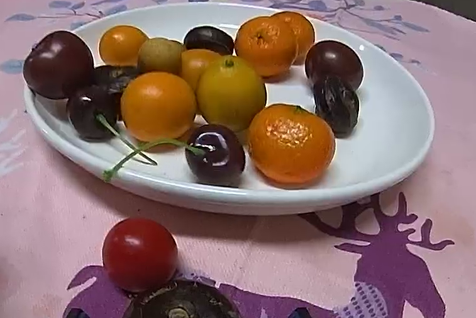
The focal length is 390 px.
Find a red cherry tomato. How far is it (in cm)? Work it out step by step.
Position in the image: (139, 254)
Opposite edges: (102, 255), (178, 255)
Size in pixels = 178 - 102 = 76 px
Physical size: about 2.9 cm
Depth = focal length * physical size / size in pixels = 390 * 2.9 / 76 = 14.9 cm
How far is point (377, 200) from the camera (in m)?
0.191
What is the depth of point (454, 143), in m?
0.232
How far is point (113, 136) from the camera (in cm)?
20.9
